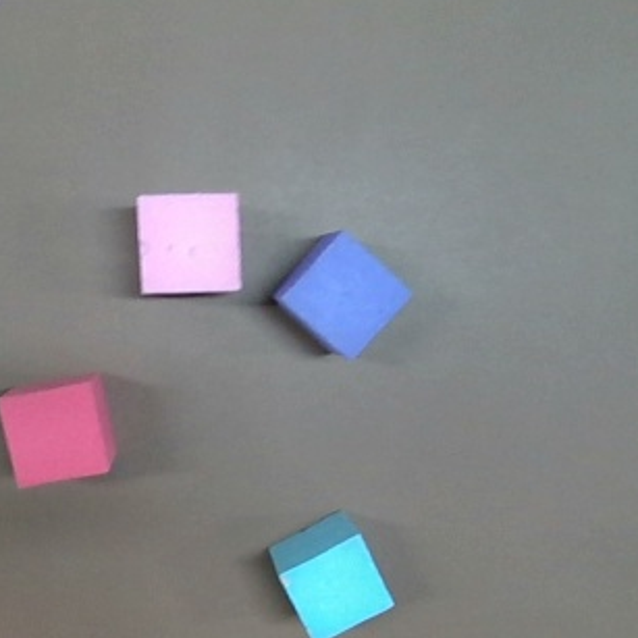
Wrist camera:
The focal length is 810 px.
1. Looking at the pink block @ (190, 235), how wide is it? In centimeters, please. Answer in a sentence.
The pink block @ (190, 235) measures 6 cm across.
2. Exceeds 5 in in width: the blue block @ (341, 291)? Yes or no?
No
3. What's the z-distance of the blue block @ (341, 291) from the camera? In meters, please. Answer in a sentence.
The estimated depth of the blue block @ (341, 291) from the camera is 0.51 m.
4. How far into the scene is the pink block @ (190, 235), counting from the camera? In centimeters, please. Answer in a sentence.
From where the picture was taken, the pink block @ (190, 235) is about 49 cm away.
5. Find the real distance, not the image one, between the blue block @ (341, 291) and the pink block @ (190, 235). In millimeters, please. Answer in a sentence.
The blue block @ (341, 291) and the pink block @ (190, 235) sit about 101 mm from each other.
